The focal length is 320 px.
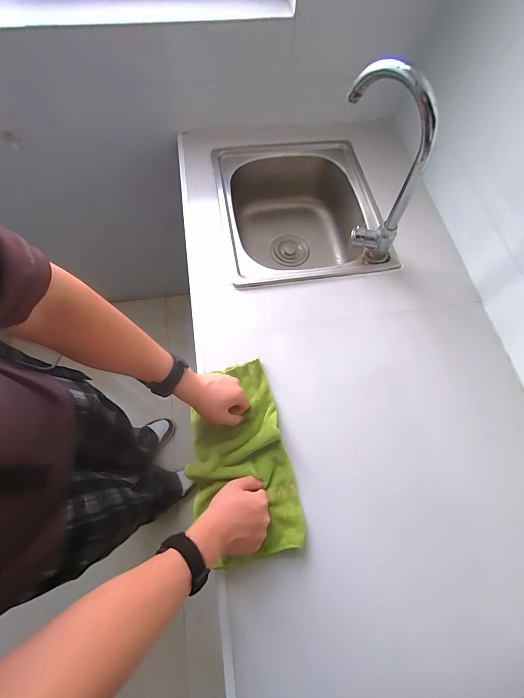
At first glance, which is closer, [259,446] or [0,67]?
[259,446]

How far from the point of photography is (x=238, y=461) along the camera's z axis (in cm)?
51.8

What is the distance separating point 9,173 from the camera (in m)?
0.842

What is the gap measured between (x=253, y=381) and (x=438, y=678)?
0.551m

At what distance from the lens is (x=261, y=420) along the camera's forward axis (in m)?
0.559

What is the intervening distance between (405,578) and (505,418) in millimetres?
362

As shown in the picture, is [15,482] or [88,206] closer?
[15,482]

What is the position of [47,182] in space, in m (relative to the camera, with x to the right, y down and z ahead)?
(-0.585, -0.454, 0.874)

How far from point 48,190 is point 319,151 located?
746 mm

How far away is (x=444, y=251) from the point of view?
0.741 meters

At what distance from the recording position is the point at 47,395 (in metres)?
0.488

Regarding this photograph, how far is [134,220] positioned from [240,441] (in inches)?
31.24

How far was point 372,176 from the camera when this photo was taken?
100.1cm

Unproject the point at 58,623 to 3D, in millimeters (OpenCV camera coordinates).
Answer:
(-175, 236, 276)

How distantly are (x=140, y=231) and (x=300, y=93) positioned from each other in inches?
23.06

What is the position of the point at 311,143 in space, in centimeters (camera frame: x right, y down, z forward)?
(13.0, -53.7, 83.6)

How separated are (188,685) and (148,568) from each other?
41.35 inches

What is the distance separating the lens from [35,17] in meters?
0.664

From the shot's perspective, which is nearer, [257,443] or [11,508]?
[11,508]

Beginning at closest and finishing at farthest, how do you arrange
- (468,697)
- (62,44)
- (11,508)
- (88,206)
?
1. (11,508)
2. (468,697)
3. (62,44)
4. (88,206)

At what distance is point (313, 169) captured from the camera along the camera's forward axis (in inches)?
32.84

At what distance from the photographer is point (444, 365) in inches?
25.70

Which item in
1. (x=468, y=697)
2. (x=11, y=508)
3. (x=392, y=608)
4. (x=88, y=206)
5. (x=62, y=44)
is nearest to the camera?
(x=11, y=508)
